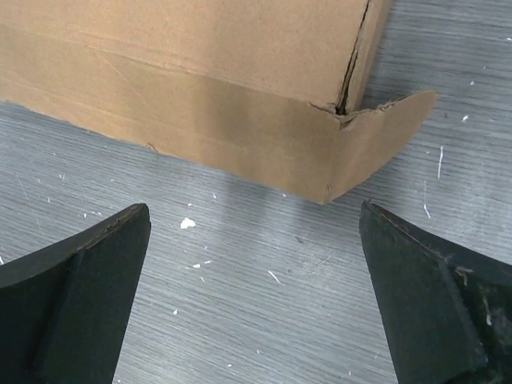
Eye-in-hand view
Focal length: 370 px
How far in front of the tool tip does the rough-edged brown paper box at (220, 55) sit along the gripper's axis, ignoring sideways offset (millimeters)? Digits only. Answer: 52
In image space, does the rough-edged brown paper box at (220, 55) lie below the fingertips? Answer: no
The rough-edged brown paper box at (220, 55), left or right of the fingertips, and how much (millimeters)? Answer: left by 13
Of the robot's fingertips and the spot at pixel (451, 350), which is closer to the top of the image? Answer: the robot's fingertips
